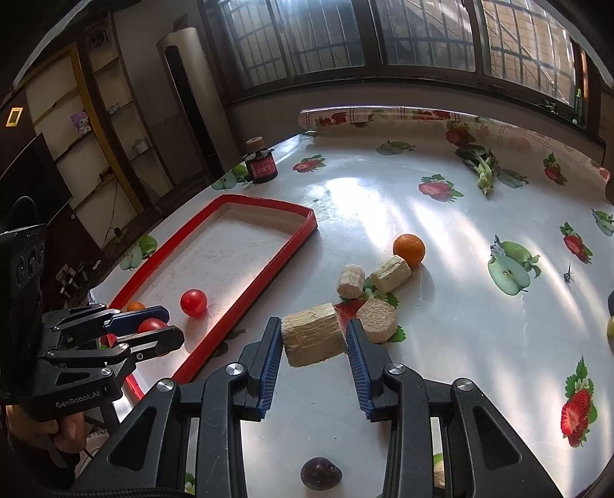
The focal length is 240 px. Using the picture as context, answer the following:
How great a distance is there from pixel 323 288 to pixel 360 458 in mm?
168

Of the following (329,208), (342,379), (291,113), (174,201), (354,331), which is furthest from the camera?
(291,113)

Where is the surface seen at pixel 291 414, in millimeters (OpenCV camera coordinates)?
(-18, 122, 163)

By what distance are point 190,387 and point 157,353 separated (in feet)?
0.281

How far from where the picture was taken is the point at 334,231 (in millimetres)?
303

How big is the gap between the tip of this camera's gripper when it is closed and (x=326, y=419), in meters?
0.089

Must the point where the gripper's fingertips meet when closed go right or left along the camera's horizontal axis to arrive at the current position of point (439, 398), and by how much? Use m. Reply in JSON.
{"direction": "right", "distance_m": 0.043}

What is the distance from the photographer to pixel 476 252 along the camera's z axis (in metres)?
0.229

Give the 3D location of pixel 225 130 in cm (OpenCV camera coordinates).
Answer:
(-76.1, -115.5, 170.4)

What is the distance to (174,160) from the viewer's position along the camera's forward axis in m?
1.675

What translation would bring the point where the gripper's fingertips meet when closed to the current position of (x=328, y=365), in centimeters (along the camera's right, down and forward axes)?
(1.2, 5.0, 5.8)

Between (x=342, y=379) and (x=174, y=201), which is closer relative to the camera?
(x=342, y=379)

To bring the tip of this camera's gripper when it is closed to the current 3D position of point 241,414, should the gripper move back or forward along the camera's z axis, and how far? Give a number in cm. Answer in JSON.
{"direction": "back", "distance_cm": 6.4}

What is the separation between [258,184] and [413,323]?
0.394 m

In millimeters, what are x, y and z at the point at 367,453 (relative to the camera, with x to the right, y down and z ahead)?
(40, 140, 130)

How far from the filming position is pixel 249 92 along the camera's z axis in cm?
160.5

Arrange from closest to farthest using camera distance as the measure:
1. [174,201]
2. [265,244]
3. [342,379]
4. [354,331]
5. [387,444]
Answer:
[354,331] < [387,444] < [342,379] < [265,244] < [174,201]

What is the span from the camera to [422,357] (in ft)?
0.566

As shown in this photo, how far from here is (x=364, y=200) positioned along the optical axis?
13.26 inches

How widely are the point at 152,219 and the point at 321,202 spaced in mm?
1750

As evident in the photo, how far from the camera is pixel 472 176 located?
1.105 feet

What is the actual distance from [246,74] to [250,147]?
199.5cm

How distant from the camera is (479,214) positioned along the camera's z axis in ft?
0.886

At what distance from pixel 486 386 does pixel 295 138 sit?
666 millimetres

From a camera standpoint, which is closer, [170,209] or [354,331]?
[354,331]

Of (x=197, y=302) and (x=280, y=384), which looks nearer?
(x=280, y=384)

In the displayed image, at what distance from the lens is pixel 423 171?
0.370 metres
